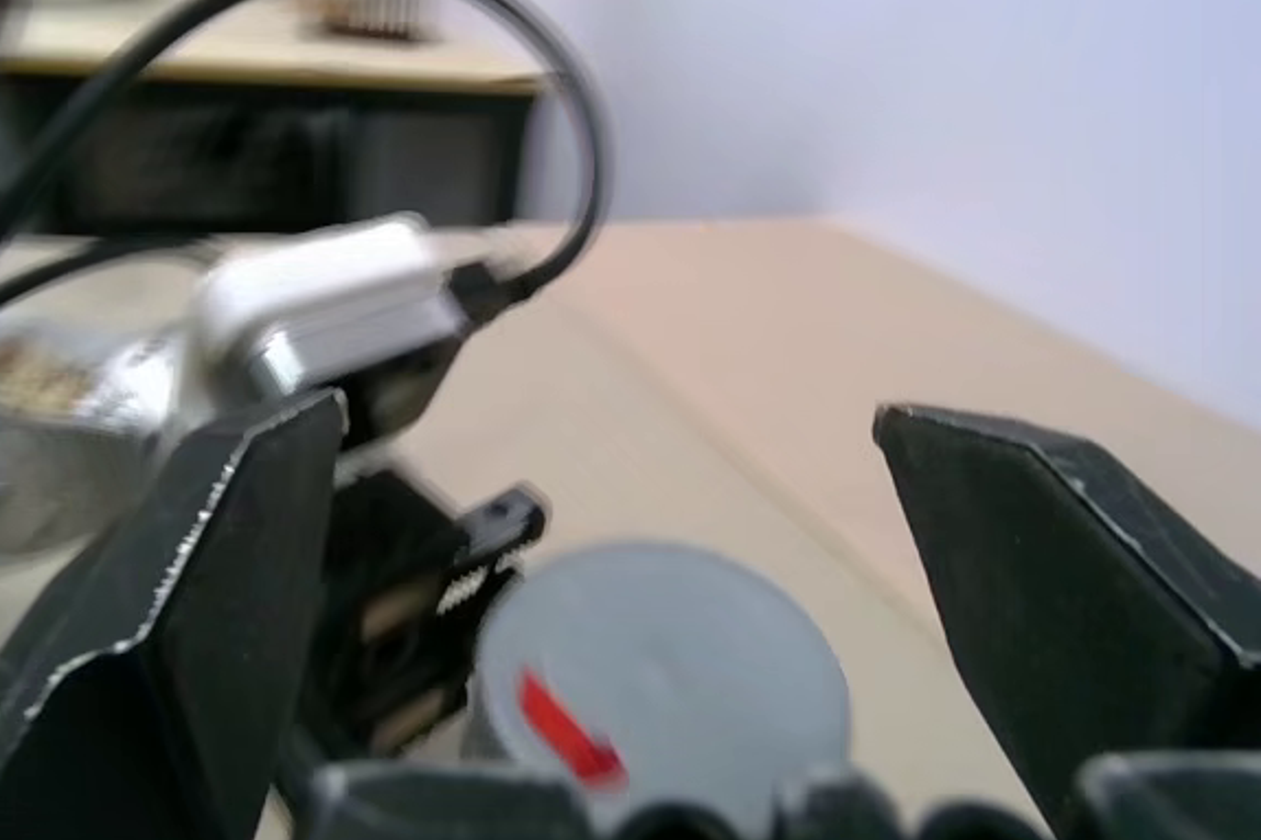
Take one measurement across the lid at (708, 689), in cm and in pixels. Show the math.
Physical span ≈ 5.6 cm
Edges: (475, 671), (849, 700)
Span in pixels = √((849 − 475)² + (700 − 671)²) = 375 px
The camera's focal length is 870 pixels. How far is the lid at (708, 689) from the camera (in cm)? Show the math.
Distance = focal length × physical span / span in pixels = 870 × 5.6 / 375 = 13.0 cm
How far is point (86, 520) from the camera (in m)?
0.244
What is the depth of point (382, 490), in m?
0.203
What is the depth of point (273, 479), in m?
0.079
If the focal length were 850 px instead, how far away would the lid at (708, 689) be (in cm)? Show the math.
Distance = focal length × physical span / span in pixels = 850 × 5.6 / 375 = 12.7 cm
